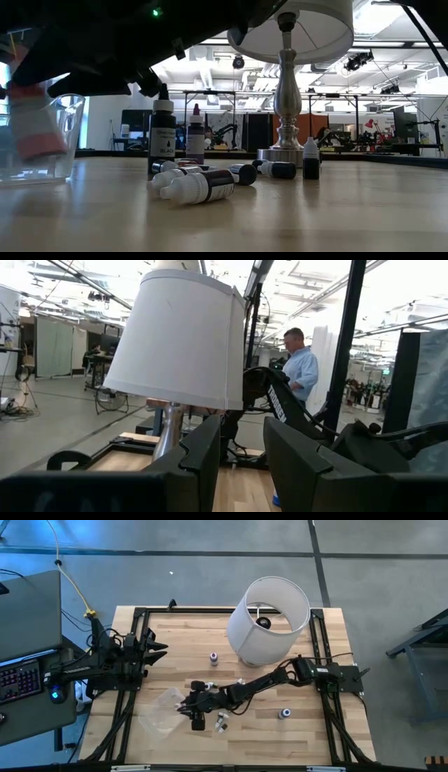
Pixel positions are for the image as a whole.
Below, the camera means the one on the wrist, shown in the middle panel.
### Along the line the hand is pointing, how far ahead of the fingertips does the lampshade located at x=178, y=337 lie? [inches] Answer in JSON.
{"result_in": 9.5}

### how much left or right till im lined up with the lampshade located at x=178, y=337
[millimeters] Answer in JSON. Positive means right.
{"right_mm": -81}

